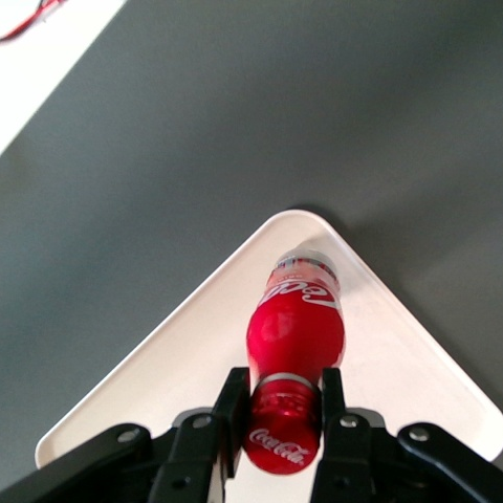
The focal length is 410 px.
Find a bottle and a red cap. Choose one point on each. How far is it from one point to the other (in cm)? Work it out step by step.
Bottle: at (297, 329), depth: about 17.0 cm
Red cap: at (285, 429), depth: about 12.4 cm
Difference across the image: about 2.2 cm
Depth difference = 17.0 - 12.4 = 4.6 cm
Straight-line distance = sqrt(difference across the image^2 + depth difference^2) = sqrt(2.2^2 + 4.6^2) = 5.1 cm
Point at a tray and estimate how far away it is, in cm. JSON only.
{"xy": [399, 374], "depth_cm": 32.9}
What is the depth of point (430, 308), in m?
0.32
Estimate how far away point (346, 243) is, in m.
0.32
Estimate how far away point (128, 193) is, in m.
0.34
